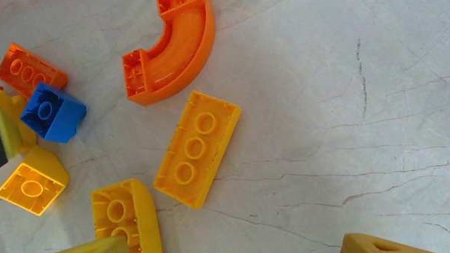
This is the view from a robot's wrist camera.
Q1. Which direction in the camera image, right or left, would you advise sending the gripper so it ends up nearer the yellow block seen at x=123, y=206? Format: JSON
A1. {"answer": "left"}

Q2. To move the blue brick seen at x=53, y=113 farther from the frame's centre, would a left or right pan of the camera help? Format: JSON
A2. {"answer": "right"}

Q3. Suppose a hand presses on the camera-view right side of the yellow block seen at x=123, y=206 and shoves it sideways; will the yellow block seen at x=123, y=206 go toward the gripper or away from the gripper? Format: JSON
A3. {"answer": "away from the gripper"}

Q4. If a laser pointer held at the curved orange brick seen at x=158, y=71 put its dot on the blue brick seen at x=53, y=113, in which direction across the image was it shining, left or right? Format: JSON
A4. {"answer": "left"}

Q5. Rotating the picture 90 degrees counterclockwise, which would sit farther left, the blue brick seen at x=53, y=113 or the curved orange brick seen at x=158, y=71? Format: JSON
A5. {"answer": "the curved orange brick"}

